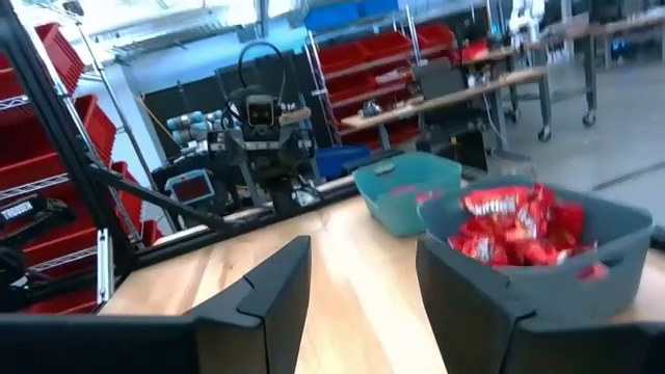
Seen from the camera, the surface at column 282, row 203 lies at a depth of 76.0 centimeters.
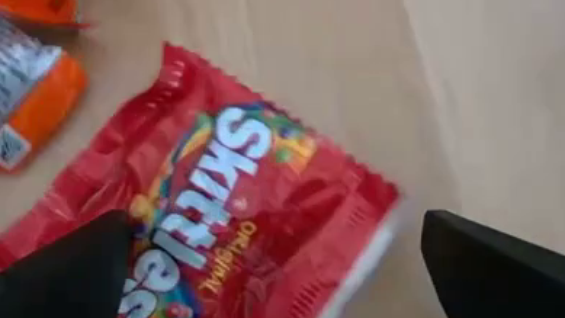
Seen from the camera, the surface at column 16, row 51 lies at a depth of 10.8 centimeters.
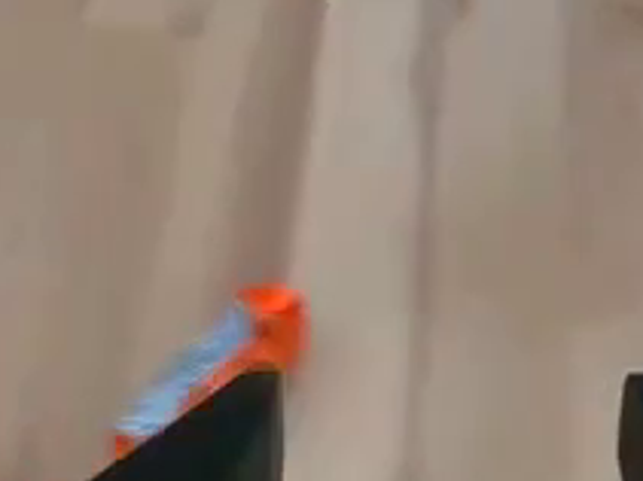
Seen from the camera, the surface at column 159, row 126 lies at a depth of 36.1 centimeters.
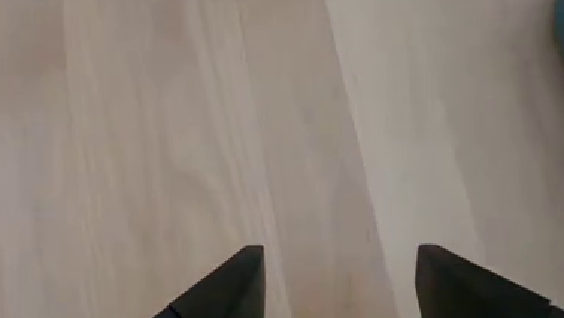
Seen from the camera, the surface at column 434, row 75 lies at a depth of 24.7 centimeters.
